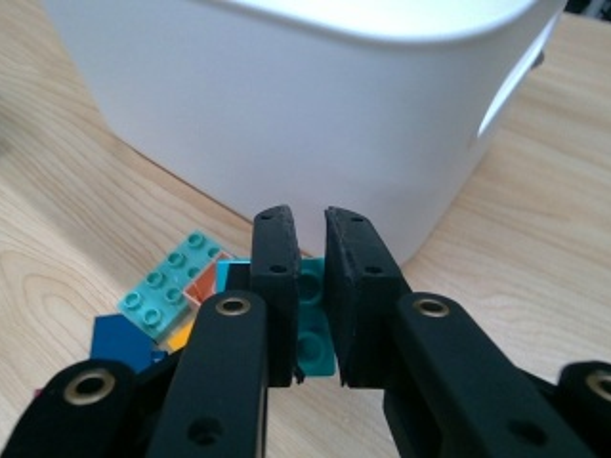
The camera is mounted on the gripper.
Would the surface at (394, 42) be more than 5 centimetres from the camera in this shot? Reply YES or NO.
YES
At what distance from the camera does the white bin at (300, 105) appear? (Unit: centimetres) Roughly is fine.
15 centimetres
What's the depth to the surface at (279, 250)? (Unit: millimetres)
87 millimetres
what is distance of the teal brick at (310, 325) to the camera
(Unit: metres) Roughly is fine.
0.10 metres
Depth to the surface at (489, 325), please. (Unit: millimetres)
220 millimetres
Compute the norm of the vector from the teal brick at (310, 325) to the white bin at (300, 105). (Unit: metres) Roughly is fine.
0.08 metres
